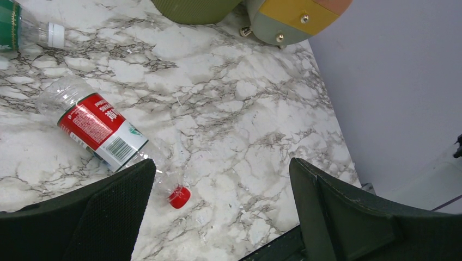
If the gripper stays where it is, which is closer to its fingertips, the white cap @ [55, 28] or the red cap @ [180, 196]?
red cap

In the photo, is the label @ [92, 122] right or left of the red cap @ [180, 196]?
left

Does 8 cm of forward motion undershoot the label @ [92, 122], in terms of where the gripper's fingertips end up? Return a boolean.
True

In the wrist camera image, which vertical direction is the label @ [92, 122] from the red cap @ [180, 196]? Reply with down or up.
up

